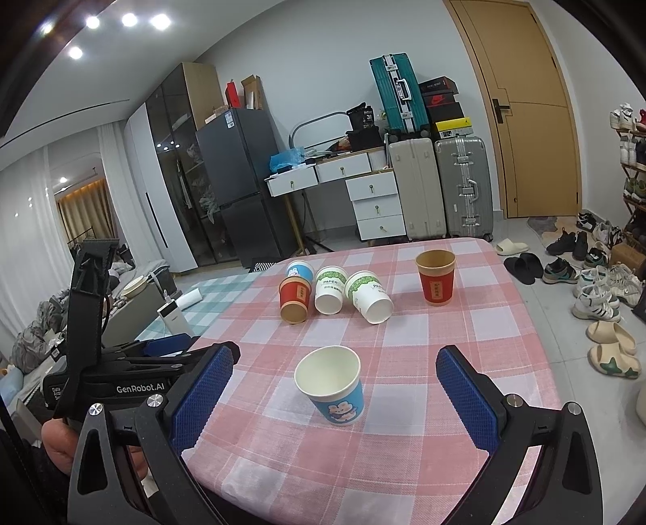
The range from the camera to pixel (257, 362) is 42.4 cm.
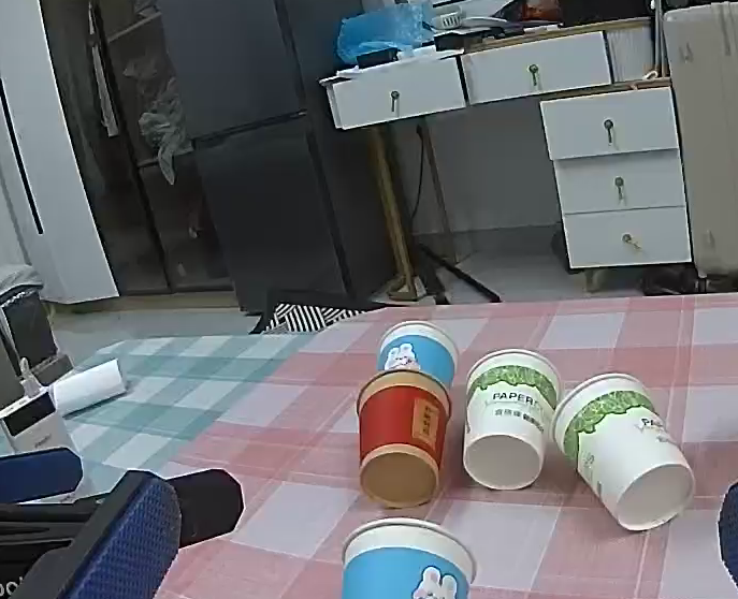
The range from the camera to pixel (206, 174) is 226.2 cm.
